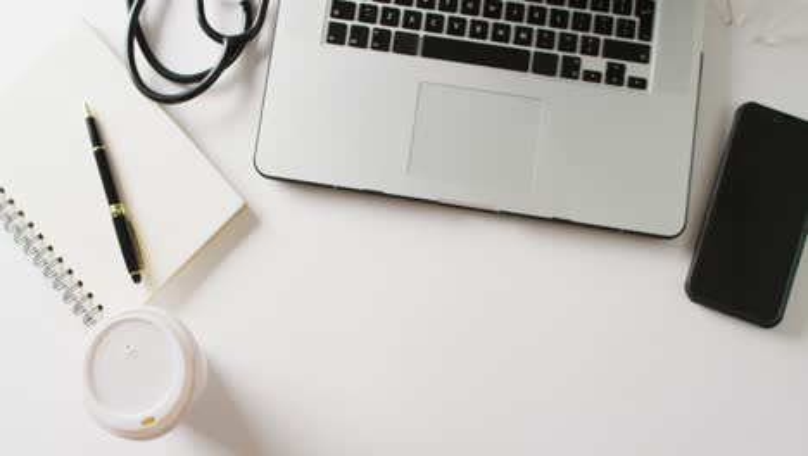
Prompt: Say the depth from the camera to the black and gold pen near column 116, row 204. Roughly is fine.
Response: 85 cm

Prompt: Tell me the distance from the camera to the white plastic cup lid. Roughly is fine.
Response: 76 cm

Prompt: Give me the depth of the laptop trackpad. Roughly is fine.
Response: 85 cm

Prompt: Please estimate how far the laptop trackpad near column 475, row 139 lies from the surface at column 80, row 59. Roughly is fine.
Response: 34 cm

